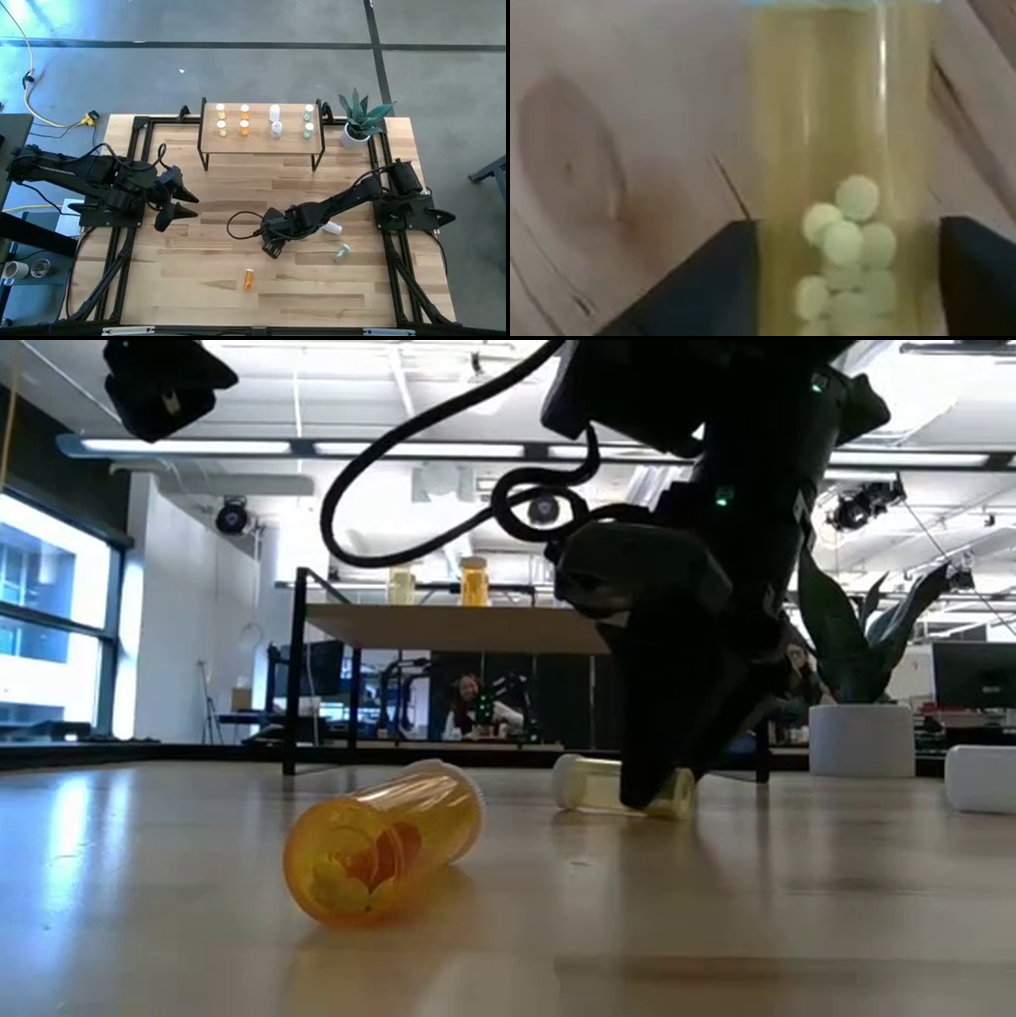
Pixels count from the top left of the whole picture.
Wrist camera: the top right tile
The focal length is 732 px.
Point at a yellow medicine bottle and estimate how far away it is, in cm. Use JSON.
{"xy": [841, 168], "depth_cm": 9.2}
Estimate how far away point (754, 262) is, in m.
0.093
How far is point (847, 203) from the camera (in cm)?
9.2
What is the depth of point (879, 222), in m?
0.092
